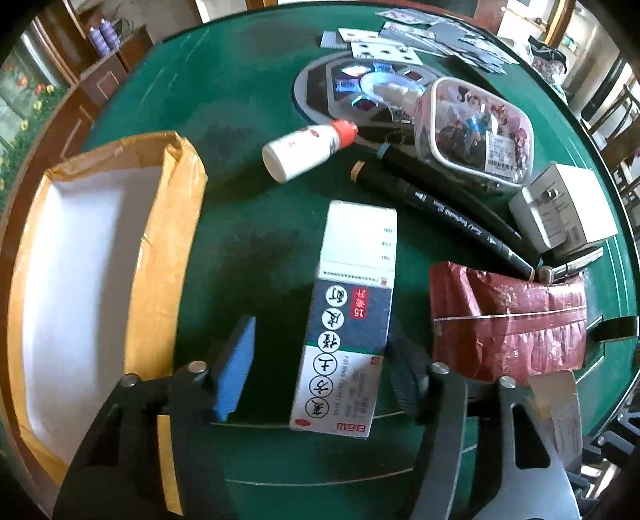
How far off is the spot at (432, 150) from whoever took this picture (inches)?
5.1 in
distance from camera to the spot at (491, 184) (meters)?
0.135 m
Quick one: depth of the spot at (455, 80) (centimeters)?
11.1 cm
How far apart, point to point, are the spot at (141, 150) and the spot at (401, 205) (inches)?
7.5 in
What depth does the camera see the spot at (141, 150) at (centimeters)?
13.3 cm
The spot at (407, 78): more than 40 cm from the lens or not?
no
